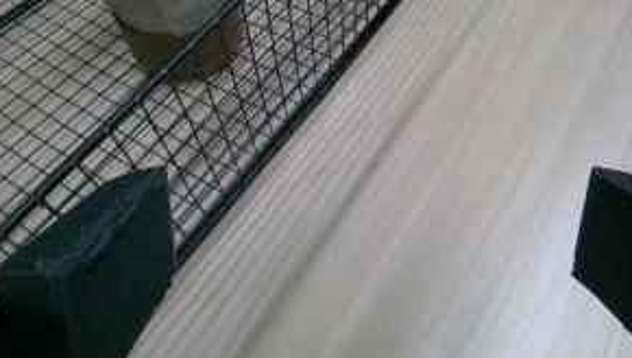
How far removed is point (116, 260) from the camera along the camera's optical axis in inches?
2.82

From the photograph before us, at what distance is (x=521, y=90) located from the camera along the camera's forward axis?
0.274m

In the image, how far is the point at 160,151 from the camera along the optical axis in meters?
0.261

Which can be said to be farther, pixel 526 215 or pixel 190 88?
pixel 190 88

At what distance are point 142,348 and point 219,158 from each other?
0.324 ft

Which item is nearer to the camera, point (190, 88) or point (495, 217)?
point (495, 217)

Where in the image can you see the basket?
[286,16]

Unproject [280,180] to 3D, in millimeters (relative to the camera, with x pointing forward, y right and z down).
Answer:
(251, -19, 0)

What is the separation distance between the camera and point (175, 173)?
0.830ft

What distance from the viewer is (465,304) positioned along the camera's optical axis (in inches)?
8.48

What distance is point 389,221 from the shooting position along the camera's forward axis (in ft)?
0.777

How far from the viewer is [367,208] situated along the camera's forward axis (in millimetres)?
241

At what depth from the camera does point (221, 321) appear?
0.709 feet

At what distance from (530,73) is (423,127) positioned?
0.263 ft

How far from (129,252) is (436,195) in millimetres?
191

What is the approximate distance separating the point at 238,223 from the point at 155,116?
0.083m

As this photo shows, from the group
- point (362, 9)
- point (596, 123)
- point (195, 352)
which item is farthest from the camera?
point (362, 9)

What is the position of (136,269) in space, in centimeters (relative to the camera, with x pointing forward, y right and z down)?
(7.8, -2.9, 1.4)
